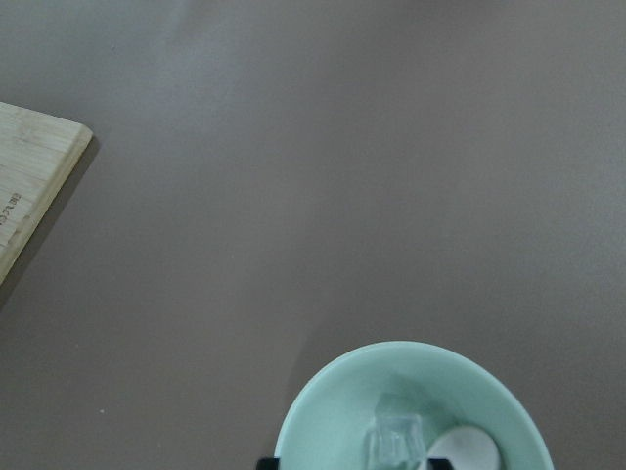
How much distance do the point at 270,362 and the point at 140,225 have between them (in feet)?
0.552

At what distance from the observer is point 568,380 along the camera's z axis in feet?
0.871

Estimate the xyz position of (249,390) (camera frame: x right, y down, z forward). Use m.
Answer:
(-0.044, 0.107, 0.310)

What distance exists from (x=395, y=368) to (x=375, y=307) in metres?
0.063

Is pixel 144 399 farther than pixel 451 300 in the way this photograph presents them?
Yes

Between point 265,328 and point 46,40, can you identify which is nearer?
point 265,328

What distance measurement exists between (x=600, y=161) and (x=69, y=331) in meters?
0.416

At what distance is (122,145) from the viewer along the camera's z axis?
0.426 m

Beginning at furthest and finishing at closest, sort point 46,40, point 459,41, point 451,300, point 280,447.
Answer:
point 46,40 > point 459,41 > point 451,300 > point 280,447

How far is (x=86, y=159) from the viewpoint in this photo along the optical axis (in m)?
0.432

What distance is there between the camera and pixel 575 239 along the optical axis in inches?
11.57

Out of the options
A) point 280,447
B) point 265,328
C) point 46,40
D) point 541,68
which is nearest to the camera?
point 280,447

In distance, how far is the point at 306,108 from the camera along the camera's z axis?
388 millimetres

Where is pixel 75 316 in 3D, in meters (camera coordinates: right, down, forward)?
(-0.194, 0.068, 0.367)

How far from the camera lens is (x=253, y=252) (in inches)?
13.73

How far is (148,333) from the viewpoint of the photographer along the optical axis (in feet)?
1.133

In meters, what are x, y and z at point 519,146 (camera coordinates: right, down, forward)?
(0.149, -0.063, 0.327)

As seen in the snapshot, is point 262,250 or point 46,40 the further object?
point 46,40

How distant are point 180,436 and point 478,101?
327mm

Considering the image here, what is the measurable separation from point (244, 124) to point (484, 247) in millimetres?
225

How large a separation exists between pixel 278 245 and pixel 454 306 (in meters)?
0.135

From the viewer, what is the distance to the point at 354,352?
24.6 centimetres

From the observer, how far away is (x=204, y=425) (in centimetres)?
30.8
